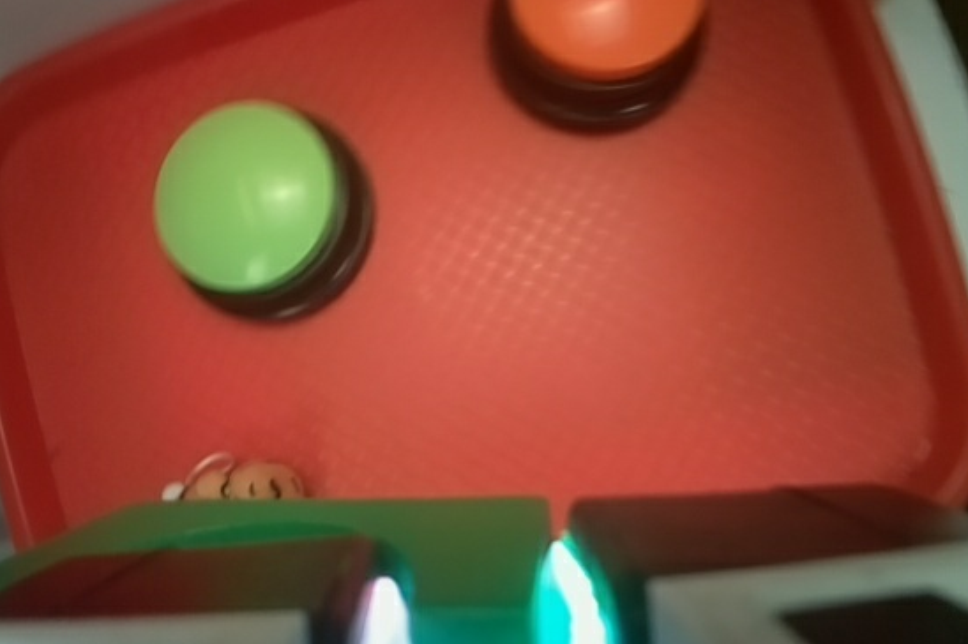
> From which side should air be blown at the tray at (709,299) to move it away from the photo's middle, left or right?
Left.
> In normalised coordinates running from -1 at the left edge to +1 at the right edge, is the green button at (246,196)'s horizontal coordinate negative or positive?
Negative.
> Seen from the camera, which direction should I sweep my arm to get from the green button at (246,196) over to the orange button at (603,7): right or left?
Right.
